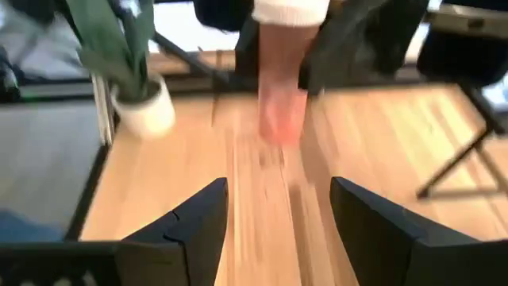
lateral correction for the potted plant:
Left.
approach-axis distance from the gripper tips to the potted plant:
31.0 cm.
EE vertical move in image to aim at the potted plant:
Up.
